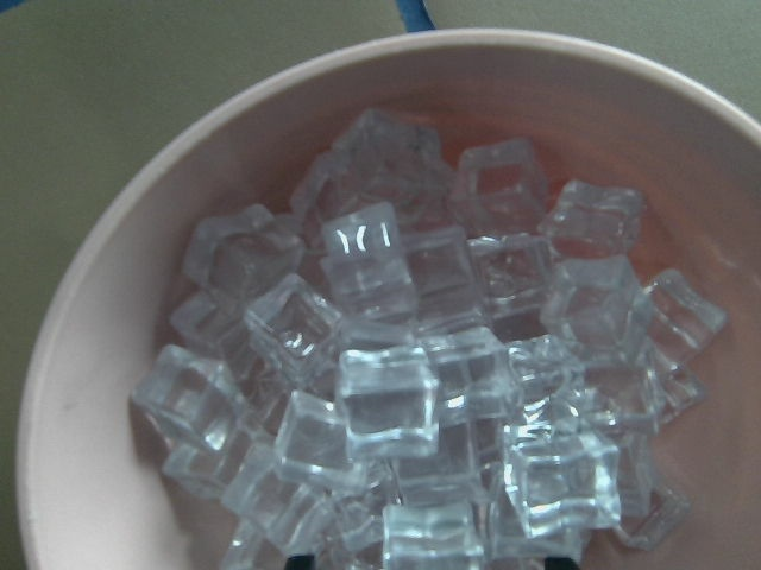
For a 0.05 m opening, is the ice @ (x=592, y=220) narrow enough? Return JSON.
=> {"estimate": true}
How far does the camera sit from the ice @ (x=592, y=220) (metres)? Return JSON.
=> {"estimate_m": 0.163}
